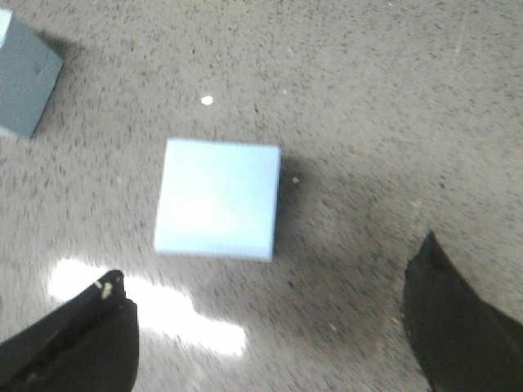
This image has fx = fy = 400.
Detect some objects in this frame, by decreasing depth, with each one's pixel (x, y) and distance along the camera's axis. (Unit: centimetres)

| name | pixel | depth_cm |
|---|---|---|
| light blue cube | [29, 69] | 25.0 |
| light blue cube | [216, 198] | 20.0 |

